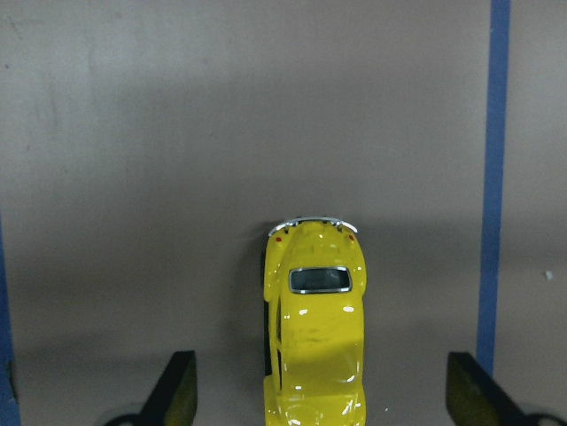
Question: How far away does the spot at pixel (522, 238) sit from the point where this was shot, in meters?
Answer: 0.20

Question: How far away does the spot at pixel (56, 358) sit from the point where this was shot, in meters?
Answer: 0.19

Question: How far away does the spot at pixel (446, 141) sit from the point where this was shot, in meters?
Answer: 0.19

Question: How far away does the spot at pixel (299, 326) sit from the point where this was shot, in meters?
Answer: 0.16

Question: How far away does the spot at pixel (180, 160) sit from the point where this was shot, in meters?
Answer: 0.19

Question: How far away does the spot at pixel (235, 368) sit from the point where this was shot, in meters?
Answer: 0.20

